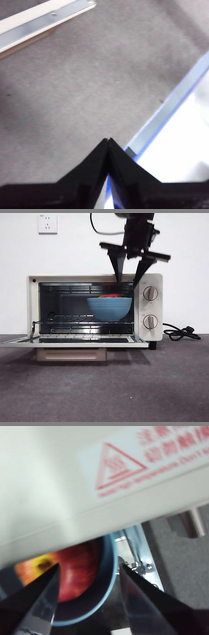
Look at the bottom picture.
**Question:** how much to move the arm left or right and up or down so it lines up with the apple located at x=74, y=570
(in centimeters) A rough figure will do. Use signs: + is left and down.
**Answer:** (+1, +2)

